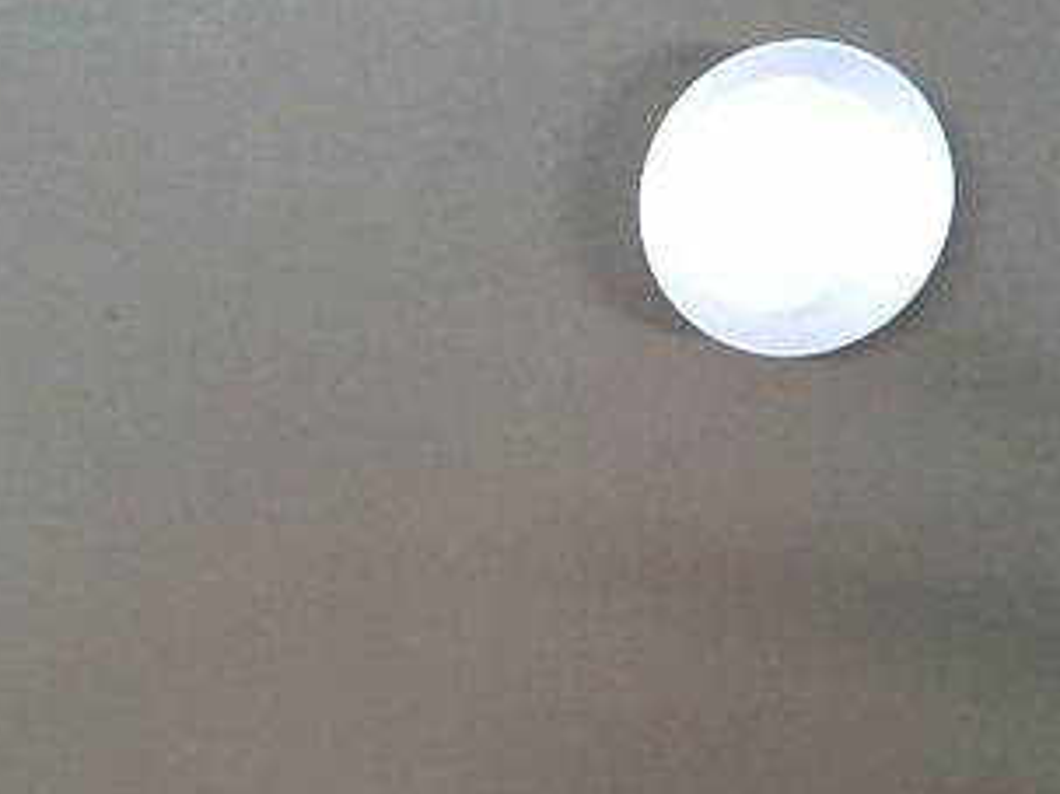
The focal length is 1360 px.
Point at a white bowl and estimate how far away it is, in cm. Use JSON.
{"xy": [799, 183], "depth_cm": 56.1}
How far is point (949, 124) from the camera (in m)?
0.551
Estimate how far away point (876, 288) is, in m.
0.552
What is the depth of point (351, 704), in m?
0.661
